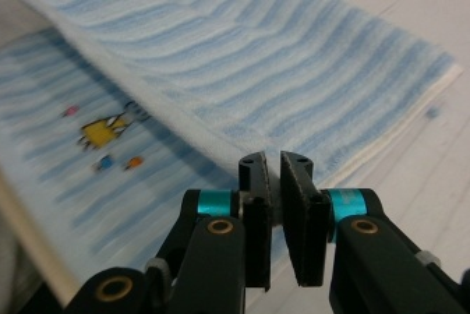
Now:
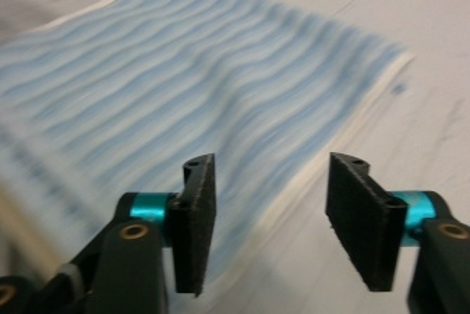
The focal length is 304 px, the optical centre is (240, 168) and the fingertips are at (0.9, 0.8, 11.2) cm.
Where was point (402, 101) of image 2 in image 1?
[435, 128]
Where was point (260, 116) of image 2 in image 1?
[295, 126]
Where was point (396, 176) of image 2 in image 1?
[419, 218]
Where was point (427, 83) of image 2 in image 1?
[463, 110]
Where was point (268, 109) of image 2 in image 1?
[304, 119]
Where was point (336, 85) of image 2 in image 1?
[377, 94]
